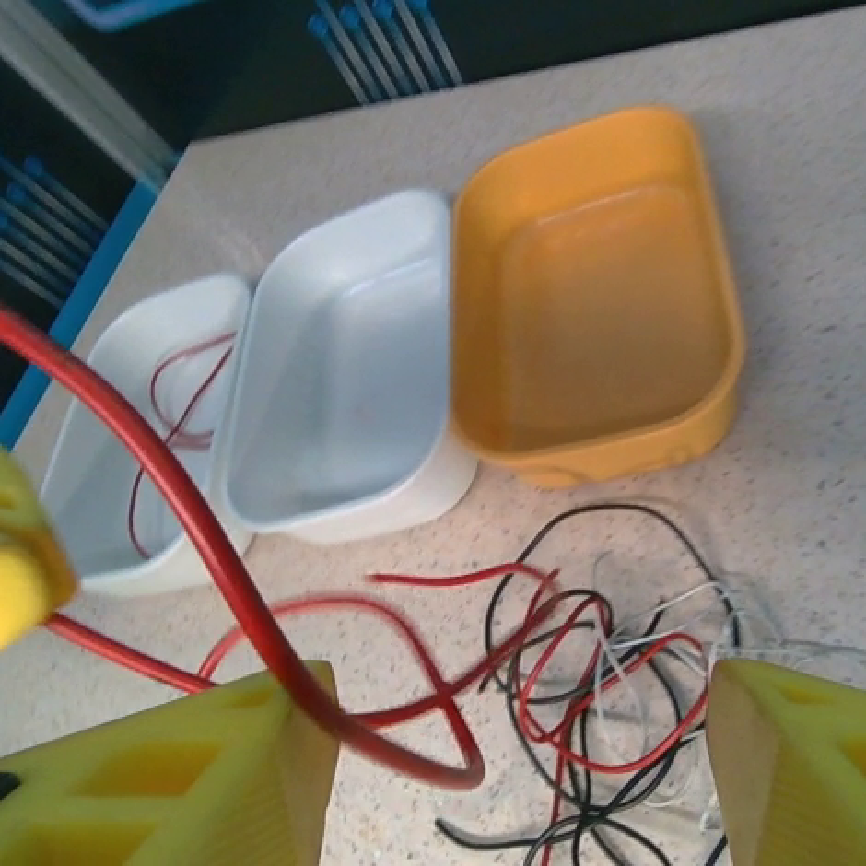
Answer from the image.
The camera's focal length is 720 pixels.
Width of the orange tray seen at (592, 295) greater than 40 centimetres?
nope
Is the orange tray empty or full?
Empty
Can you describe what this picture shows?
Yellow gripper parts are seen close up over a speckled tabletop with a tangle of red, black and white wires, and two white trays and one orange tray stand in a row behind it.
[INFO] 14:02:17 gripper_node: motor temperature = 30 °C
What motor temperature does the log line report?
The log line reports a motor temperature of 30 °C.
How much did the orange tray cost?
The photo can't show what the tray cost, so I can't tell.
